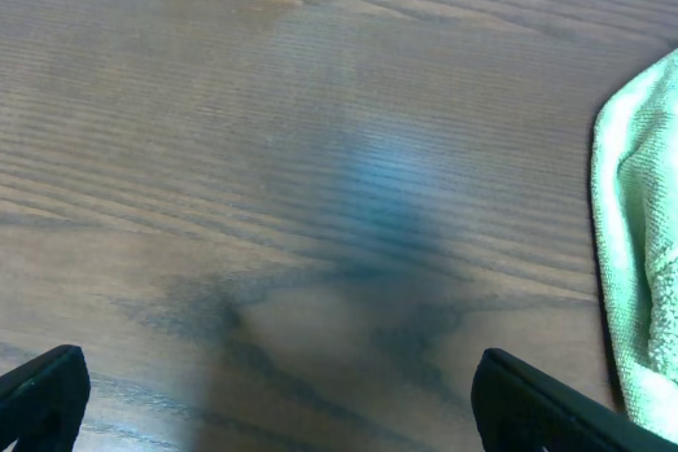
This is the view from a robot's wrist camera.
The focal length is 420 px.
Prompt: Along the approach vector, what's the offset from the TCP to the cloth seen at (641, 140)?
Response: Approx. 0.154 meters

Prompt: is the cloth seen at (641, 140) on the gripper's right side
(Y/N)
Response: Y

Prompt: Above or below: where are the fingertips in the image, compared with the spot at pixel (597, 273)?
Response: Below

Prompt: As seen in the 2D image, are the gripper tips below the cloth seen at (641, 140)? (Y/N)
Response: Y

